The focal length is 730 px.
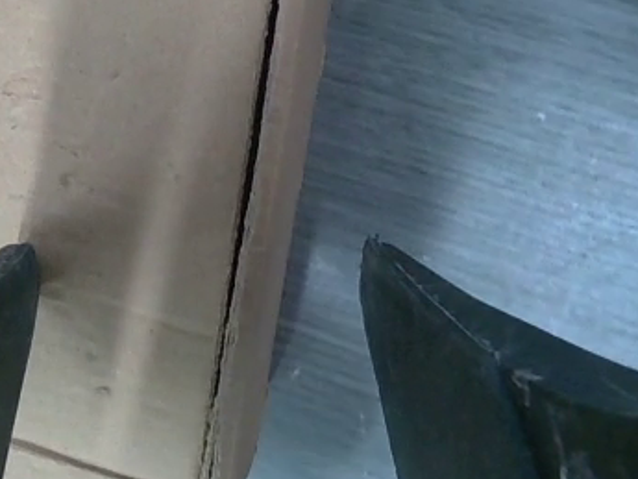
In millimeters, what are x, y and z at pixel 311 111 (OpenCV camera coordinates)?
(-2, -32, 183)

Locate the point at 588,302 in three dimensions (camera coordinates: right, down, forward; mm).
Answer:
(65, 15, 192)

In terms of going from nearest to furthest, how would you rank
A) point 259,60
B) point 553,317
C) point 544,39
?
point 259,60
point 544,39
point 553,317

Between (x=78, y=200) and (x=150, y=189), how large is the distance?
0.017 meters

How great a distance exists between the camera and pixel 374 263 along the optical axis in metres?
0.140

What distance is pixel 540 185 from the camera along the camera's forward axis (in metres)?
0.184

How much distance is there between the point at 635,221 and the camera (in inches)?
7.27

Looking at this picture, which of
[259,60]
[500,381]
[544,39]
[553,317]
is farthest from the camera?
[553,317]

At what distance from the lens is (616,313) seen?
0.193 m

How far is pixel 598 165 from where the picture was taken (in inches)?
7.13

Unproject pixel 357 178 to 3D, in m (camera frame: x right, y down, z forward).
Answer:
(0.009, -0.016, 0.188)

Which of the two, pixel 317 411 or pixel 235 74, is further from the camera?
pixel 317 411

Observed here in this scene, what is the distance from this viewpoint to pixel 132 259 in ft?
0.537

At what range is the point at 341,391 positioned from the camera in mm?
209

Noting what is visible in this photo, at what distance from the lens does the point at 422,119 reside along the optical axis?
0.595 feet

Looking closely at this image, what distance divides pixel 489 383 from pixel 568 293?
113mm

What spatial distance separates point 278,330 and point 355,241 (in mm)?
34

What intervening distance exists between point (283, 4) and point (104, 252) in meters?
0.069

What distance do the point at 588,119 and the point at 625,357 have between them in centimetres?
6.1

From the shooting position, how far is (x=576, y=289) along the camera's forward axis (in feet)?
0.629

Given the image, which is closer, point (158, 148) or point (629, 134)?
point (158, 148)

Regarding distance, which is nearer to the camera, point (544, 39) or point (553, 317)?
point (544, 39)

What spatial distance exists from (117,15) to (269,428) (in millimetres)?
126
